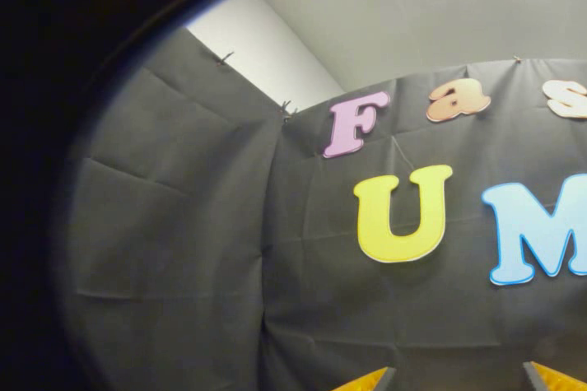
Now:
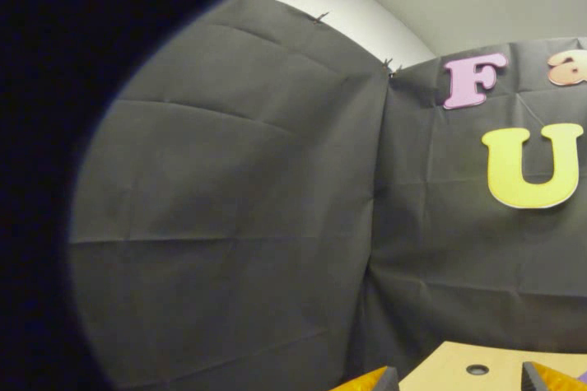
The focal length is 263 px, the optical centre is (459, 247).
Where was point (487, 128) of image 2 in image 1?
[361, 177]
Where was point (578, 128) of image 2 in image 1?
[447, 170]
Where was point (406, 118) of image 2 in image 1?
[290, 170]
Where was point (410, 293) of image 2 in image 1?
[302, 350]
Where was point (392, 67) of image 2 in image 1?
[288, 111]
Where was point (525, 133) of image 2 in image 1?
[394, 181]
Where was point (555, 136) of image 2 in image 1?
[423, 181]
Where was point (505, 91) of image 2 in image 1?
[382, 134]
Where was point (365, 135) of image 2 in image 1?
[253, 188]
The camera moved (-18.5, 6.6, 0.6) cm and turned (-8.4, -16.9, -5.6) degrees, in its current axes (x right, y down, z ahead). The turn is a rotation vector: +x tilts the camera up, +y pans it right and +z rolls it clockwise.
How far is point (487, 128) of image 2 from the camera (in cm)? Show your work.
Same point in image 1: (361, 177)
Lens distortion: too large to triangulate
Depth by eye ~ 97.1 cm
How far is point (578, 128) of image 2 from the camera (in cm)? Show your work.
Same point in image 1: (447, 170)
Lens distortion: too large to triangulate
Depth by eye ~ 80.4 cm
